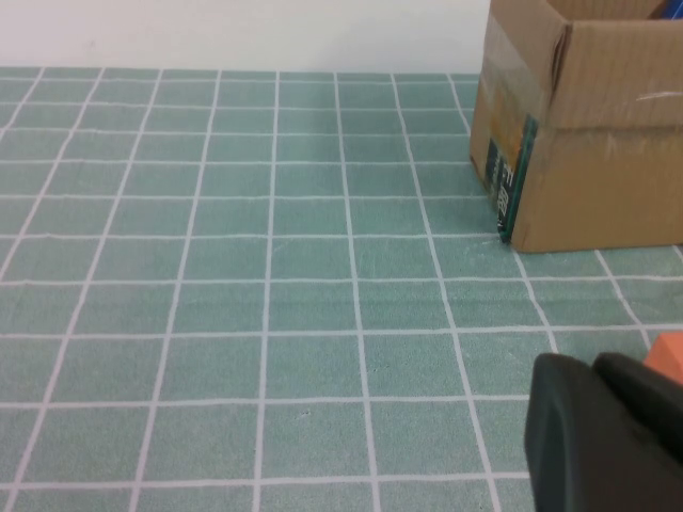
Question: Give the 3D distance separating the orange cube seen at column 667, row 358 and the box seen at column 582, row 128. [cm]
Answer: 12.3 cm

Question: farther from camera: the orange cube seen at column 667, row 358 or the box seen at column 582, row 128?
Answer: The box

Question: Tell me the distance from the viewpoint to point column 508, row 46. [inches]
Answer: 14.5 in

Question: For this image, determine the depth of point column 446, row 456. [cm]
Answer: 28.0 cm

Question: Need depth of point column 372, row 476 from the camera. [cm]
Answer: 27.2 cm

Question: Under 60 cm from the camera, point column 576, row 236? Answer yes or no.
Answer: Yes

